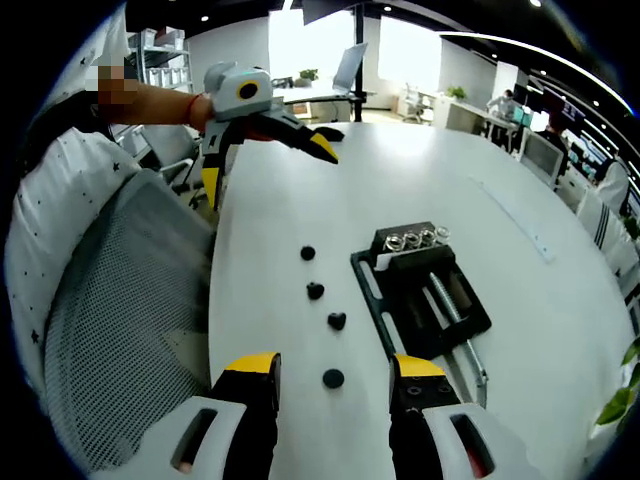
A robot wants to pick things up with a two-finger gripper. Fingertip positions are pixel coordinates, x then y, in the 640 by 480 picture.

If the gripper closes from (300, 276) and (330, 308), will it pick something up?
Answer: Yes

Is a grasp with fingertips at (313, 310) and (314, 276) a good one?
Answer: Yes

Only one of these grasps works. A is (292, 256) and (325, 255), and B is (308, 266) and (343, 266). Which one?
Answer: A

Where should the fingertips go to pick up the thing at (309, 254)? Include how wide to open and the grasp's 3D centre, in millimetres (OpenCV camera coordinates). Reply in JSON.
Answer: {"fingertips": [[289, 255], [328, 255]], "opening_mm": 49, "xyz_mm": [-27, -2, 264]}

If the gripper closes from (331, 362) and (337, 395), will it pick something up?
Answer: Yes

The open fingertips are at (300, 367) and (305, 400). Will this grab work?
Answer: No

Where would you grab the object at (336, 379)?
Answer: [[310, 376], [355, 381]]

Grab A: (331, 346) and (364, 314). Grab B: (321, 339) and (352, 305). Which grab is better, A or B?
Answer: B

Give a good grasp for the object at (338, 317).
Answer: [[337, 307], [337, 339]]

